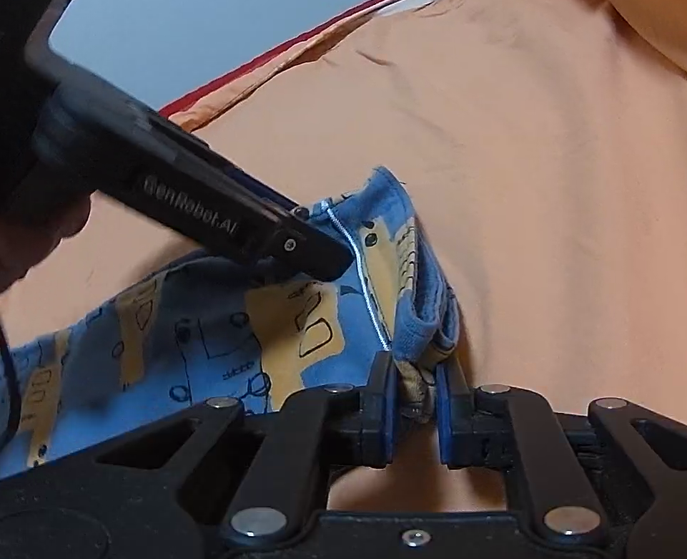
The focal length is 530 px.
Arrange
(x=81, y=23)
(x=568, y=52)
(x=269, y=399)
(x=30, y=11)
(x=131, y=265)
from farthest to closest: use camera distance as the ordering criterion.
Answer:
(x=81, y=23) → (x=131, y=265) → (x=568, y=52) → (x=269, y=399) → (x=30, y=11)

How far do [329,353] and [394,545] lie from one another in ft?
0.453

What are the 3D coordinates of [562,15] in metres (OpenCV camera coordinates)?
(0.139, -0.172, 0.297)

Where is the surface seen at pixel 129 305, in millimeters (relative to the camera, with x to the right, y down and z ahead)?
(-116, 15, 273)

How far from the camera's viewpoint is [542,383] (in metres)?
0.147

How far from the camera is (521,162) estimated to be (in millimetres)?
221

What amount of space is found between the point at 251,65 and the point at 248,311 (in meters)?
0.413

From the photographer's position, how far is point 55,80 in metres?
0.147

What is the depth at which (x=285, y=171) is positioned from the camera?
32.8 centimetres

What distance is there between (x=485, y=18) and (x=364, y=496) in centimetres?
35.3

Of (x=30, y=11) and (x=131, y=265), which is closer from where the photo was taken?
(x=30, y=11)

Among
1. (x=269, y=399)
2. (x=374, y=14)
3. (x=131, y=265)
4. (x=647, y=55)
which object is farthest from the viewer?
(x=374, y=14)

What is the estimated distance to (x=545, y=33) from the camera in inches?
11.37

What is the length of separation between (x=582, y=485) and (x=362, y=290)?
143mm

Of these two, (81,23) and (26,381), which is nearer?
(26,381)

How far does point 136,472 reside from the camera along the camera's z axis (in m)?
0.068

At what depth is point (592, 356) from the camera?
5.64 inches

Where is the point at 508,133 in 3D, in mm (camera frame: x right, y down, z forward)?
(78, -70, 241)

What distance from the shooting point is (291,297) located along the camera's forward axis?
0.220 m

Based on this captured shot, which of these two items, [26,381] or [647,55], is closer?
[647,55]

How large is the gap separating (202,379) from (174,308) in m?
0.050

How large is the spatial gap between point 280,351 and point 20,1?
156 mm

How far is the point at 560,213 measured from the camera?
0.189m
